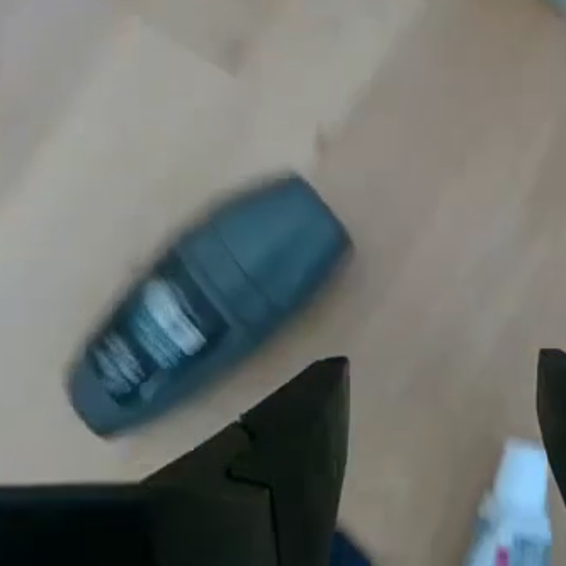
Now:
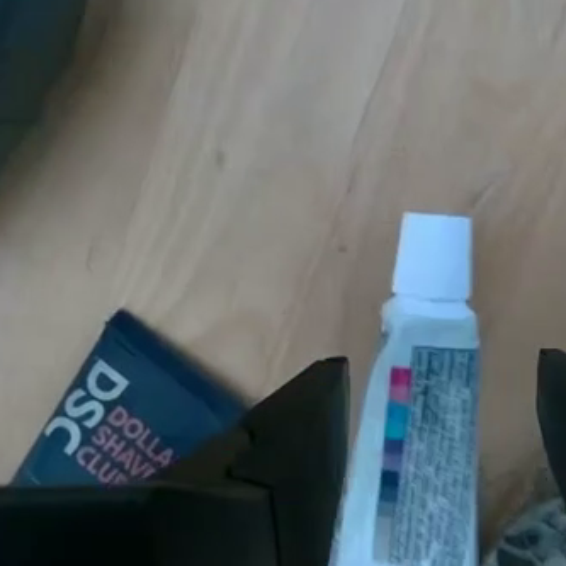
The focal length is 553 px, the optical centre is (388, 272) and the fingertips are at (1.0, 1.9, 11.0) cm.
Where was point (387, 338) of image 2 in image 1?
[489, 527]
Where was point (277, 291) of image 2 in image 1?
[407, 473]
